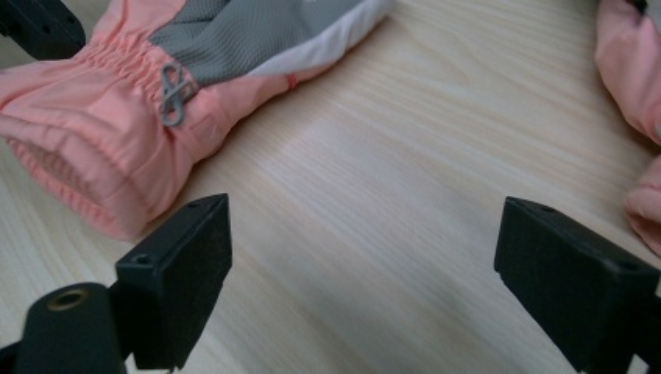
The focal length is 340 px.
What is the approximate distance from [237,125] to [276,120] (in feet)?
0.064

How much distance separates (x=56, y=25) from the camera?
0.149 metres

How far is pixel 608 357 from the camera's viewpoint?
0.203 feet

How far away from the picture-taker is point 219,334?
12.1 centimetres

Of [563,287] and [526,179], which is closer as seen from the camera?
[563,287]

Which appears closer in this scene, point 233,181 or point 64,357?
point 64,357

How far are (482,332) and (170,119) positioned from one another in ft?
0.453

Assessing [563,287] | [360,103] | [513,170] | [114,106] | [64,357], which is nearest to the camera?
[64,357]

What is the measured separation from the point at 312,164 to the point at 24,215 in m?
0.133

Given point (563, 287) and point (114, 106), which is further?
point (114, 106)

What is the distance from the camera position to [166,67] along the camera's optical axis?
0.436ft

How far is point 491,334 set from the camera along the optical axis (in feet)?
0.375

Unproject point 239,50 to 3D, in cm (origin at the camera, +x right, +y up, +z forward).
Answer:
(-3.9, 5.9, 14.7)

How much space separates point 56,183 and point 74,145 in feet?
0.098

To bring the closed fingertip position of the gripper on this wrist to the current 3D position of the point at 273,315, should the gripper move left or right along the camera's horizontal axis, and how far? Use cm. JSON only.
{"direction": "left", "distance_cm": 2.9}

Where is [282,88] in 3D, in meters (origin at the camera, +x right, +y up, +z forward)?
(-0.023, 0.048, 0.165)

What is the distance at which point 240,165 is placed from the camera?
156mm

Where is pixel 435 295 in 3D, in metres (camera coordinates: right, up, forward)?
(0.038, -0.039, 0.122)

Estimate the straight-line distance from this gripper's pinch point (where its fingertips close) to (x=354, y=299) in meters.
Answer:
0.037

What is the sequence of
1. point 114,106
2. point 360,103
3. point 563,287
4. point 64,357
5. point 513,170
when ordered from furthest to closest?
point 360,103, point 513,170, point 114,106, point 563,287, point 64,357

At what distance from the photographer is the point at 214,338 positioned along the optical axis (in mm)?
121

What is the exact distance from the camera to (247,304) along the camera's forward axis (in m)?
0.126

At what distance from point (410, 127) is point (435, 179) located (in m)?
0.030

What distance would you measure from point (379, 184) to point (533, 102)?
3.39 inches

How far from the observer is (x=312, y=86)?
0.176m

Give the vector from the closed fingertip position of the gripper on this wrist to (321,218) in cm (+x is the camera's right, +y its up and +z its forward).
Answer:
(-1.2, -0.7, 2.7)

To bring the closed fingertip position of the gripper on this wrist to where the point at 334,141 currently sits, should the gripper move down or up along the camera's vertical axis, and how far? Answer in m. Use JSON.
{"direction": "up", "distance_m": 0.028}
